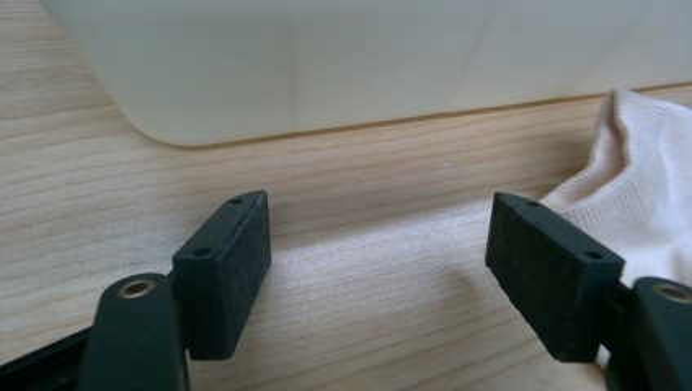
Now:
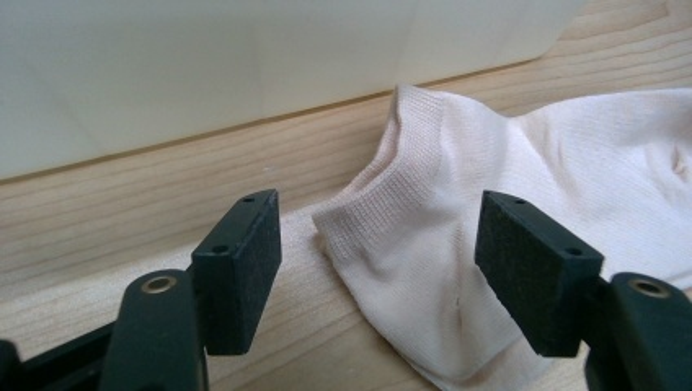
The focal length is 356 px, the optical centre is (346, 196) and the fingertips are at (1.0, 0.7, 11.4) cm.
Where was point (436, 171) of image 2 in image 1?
[659, 187]
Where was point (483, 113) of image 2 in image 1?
out of view
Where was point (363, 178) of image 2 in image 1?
[575, 185]
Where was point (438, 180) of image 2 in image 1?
[659, 196]
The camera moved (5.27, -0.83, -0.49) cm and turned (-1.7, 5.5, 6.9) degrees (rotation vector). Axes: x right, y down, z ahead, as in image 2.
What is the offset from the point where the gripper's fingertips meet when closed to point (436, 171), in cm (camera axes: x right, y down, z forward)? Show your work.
Match in image 1: (659, 187)
Lens distortion: small
Corrected for the turn = (659, 187) rotated by (1.7, -5.5, -6.9) degrees = (600, 145)
Disparity in x = 600 − 436 = 164 px
Pixels from centre = 600 − 346 = 254 px
Depth = (focal length × move right − pixels from centre × move ahead) / disparity = (356 × 5.27 − 254 × (-0.49)) / 164 = (1876.12 − (-124.46)) / 164 = 2000.58 / 164 = 12.2 cm
Right of the camera = (x − centre x) × depth / focal length = (436 − 346) × 12.2 / 356 = 3.1 cm
Down from the camera = (y − centre y) × depth / focal length = (171 − 196) × 12.2 / 356 = -0.9 cm
From the fingertips = (right, down, depth) − fingertips = (3.1, -0.9, 12.2) − (1.0, 0.7, 11.4) = (2.1, -1.6, 0.8) cm
Is that point where the fingertips would close? maybe
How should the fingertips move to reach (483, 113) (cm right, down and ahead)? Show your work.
Match in image 1: out of view, so can't triangulate
Depth ≈ 13.3 cm
Right of the camera = (x − centre x) × depth / focal length = (483 − 346) × 13.3 / 356 = 5.1 cm
Down from the camera = (y − centre y) × depth / focal length = (113 − 196) × 13.3 / 356 = -3.1 cm
From the fingertips = (right, down, depth) − fingertips = (5.1, -3.1, 13.3) − (1.0, 0.7, 11.4) = (4.1, -3.8, 1.9) cm
Is that point where the fingertips would close? no
